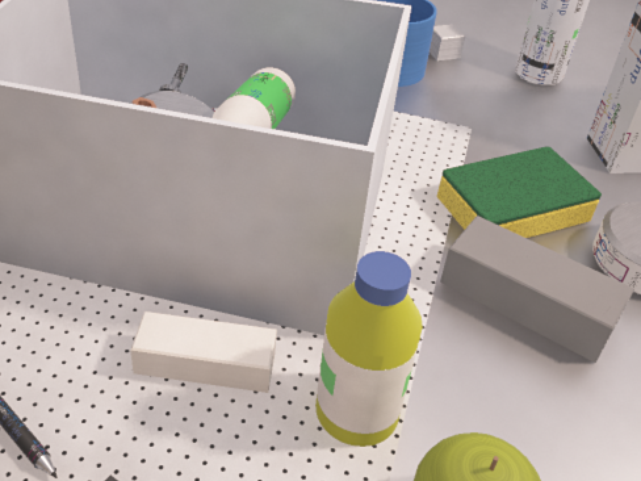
**Question:** Work out whether the block located at 536,287 or the can located at 556,17 is the more distant one. Tell me briefly.
**Answer:** I think the can.

**Question:** Would you say the spot at pixel 212,458 lies more than 0.2 meters from where the camera is? True or false?
**Answer:** True

**Question:** If you stretched a string from the spot at pixel 212,458 straight to the marker located at 4,414, how long would it be? Tell me briefly.
**Answer:** About 0.135 meters apart.

**Question:** Estimate the camera's range to the marker located at 4,414. Tell me briefly.
**Answer:** Depth: 0.468 meters.

**Question:** Would you say the spot at pixel 191,91 or the spot at pixel 397,337 is farther from the camera? Tell me briefly.
**Answer:** The spot at pixel 191,91 is the more distant one.

**Question:** At what distance from the camera does the spot at pixel 503,267 appear? Tell me briefly.
**Answer:** I'd estimate 0.566 meters.

